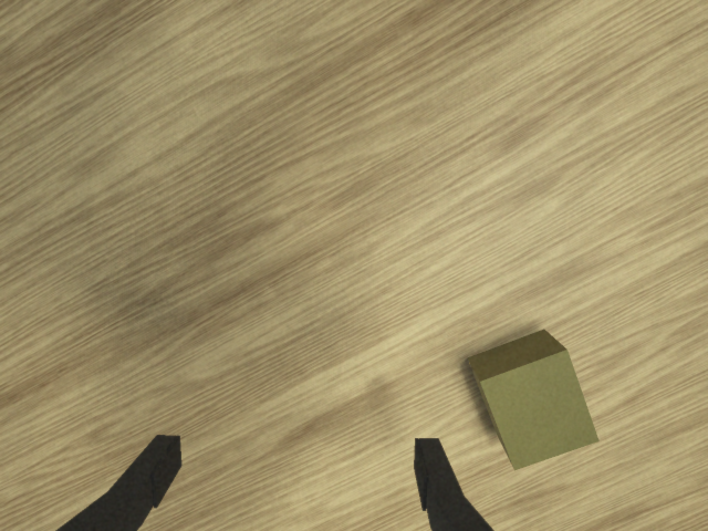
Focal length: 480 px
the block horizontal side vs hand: Right.
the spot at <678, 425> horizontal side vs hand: Right.
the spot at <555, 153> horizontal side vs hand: Right.
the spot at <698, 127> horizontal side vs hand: Right.
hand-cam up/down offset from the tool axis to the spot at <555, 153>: Up by 9.9 cm.
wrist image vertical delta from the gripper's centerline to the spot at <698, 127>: Up by 11.0 cm.
